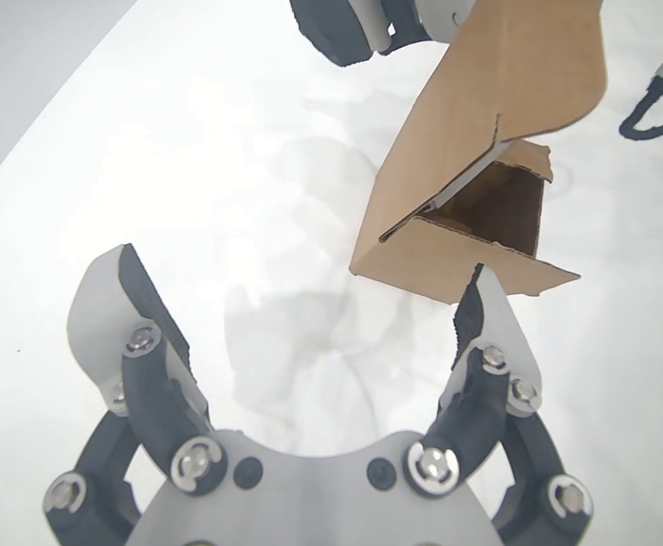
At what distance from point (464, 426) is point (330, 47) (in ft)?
0.686

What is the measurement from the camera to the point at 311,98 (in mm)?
243

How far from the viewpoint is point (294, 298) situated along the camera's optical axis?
21.3 cm

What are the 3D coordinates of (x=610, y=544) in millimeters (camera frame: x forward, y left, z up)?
(209, -196, -191)

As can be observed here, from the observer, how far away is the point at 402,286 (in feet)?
0.714

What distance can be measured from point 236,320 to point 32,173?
185 millimetres

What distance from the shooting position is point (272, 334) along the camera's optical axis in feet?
0.678

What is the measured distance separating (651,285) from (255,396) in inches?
12.70

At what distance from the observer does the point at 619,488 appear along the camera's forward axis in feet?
0.711

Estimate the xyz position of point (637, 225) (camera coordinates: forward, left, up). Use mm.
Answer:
(259, -262, 40)

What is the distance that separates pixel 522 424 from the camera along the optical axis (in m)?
0.076

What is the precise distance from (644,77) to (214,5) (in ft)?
1.421

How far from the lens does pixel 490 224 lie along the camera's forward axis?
213 millimetres

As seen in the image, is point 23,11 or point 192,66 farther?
point 23,11

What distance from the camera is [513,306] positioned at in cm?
23.1

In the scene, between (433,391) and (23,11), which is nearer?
(433,391)

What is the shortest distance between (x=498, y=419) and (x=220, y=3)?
0.352 meters

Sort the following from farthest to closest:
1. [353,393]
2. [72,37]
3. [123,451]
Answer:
[72,37] > [353,393] > [123,451]

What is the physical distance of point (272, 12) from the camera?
254 millimetres

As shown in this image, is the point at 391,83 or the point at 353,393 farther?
the point at 391,83

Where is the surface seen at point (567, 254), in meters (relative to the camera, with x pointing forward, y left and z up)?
(0.245, -0.186, 0.015)

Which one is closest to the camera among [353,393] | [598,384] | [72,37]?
[353,393]

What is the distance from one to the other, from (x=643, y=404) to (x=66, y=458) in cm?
39.9
